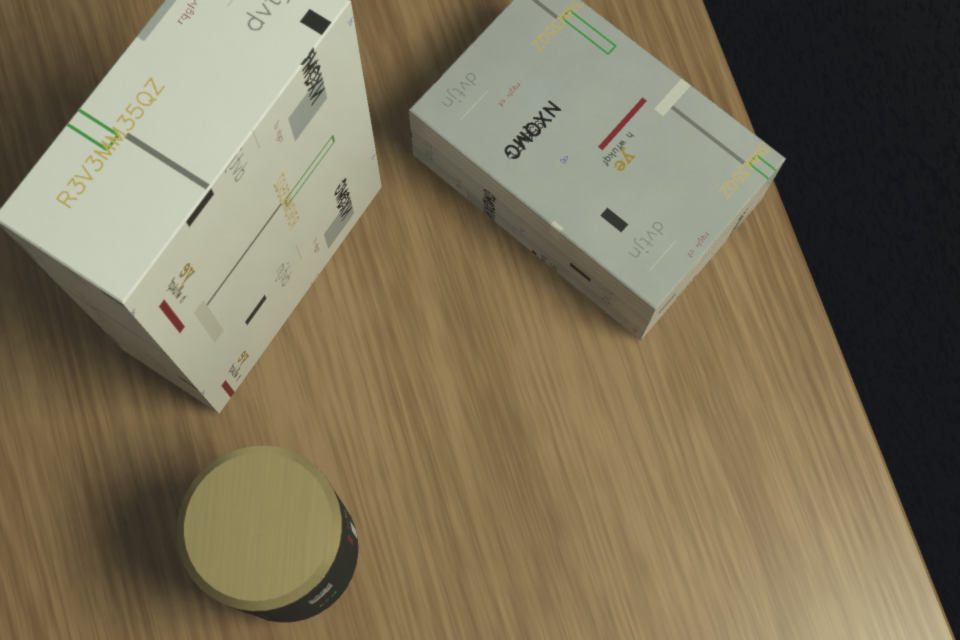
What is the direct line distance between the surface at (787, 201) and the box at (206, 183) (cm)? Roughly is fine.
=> 79 cm
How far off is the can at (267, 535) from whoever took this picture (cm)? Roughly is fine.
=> 62 cm
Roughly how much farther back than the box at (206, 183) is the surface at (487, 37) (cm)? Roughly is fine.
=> 19 cm
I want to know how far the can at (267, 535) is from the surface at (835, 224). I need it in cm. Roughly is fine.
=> 67 cm
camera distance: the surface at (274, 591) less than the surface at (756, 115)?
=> Yes
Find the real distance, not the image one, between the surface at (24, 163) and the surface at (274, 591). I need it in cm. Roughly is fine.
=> 31 cm
